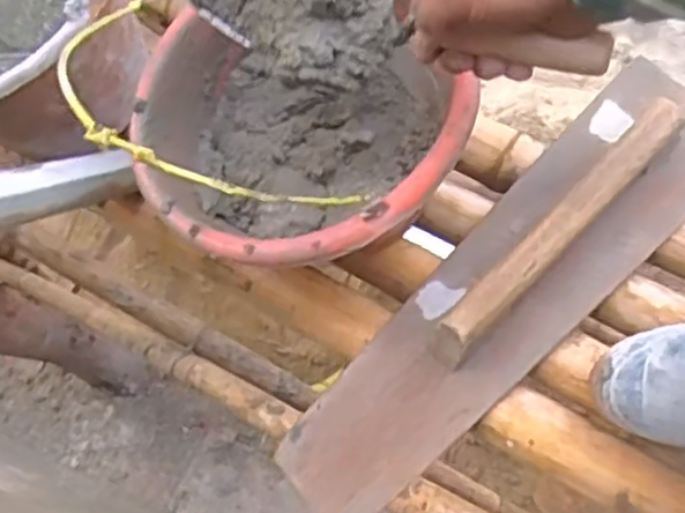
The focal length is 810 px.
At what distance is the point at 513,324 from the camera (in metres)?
0.743

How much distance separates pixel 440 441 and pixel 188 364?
2.984 feet

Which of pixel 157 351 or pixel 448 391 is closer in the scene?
pixel 448 391

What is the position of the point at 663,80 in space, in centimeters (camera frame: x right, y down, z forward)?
(31.9, -17.5, 76.9)

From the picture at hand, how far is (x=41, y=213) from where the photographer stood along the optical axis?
70.8 cm

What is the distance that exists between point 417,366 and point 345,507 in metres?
0.139

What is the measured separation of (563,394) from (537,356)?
0.138ft

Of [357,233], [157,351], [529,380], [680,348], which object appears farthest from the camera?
[157,351]

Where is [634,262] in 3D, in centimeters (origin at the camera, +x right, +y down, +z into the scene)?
(28.0, 0.7, 75.3)

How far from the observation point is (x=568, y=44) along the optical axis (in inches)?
19.38

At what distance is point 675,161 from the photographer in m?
0.747

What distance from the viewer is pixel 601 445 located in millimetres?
710

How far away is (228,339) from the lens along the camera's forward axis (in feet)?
5.350

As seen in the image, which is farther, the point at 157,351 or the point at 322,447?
the point at 157,351

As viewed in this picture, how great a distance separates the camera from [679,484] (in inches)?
27.24

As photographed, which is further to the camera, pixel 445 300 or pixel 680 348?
pixel 445 300

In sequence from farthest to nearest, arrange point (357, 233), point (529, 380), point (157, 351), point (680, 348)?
point (157, 351) > point (529, 380) > point (680, 348) > point (357, 233)

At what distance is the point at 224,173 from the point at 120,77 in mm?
184

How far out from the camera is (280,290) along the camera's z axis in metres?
0.825

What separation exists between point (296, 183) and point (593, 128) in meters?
0.311

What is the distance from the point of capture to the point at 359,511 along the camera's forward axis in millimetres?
728

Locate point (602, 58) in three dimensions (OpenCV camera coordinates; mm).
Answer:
(165, -126, 494)

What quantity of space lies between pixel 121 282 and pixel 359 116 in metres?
0.927
